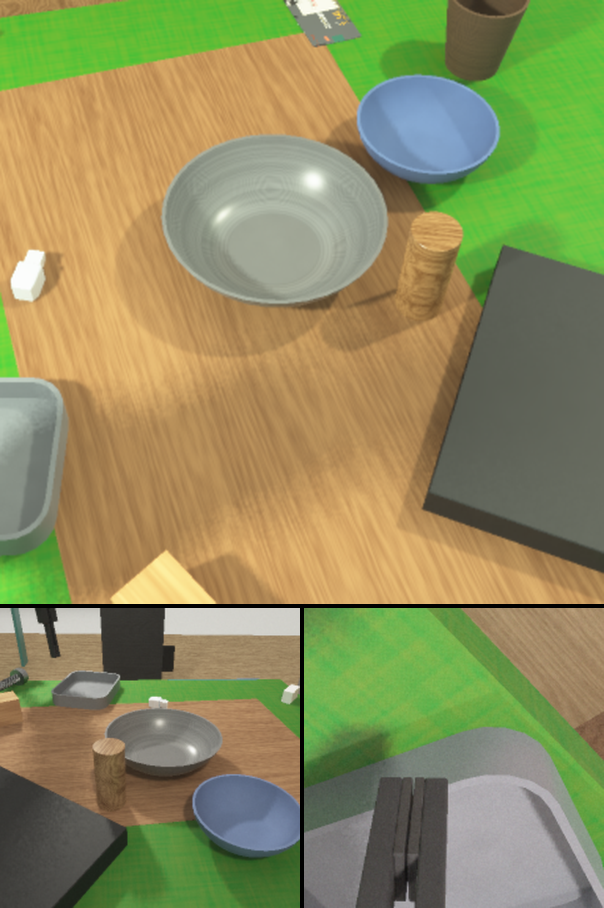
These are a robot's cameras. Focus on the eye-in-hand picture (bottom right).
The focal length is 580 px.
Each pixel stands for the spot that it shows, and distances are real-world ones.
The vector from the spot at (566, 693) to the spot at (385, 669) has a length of 105.8 cm.
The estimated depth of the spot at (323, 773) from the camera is 23.4 cm.
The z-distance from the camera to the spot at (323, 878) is 27.5 cm.
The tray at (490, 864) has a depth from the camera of 26.8 cm.
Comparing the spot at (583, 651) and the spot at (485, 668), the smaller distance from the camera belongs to the spot at (485, 668).
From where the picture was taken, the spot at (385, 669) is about 20.0 cm away.
